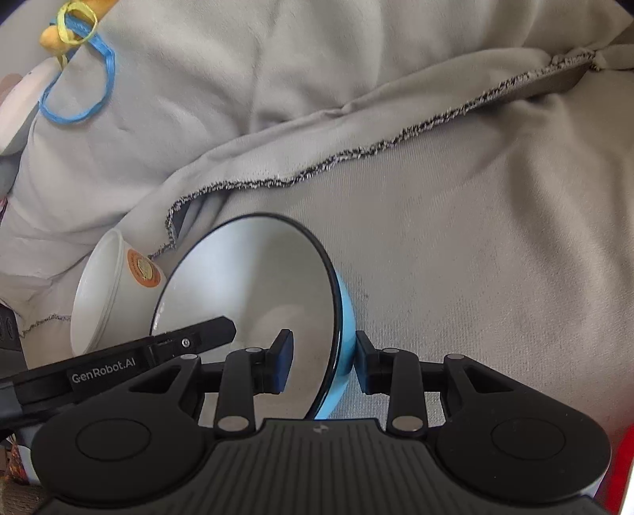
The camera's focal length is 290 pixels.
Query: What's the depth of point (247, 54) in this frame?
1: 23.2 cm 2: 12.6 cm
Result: 1: 23.2 cm
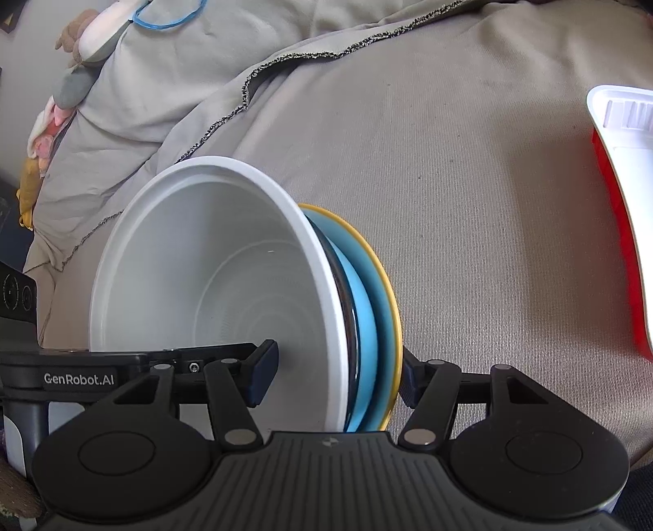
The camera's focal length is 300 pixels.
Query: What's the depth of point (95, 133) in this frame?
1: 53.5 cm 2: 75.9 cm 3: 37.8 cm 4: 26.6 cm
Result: 1: 53.5 cm
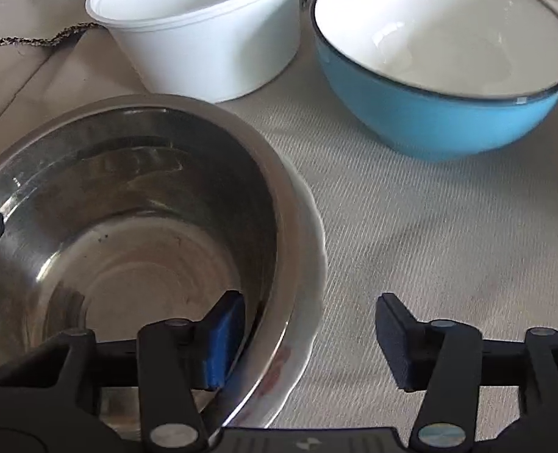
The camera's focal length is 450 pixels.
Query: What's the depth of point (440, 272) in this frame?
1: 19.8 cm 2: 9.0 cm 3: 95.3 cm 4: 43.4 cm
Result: 1: 19.8 cm
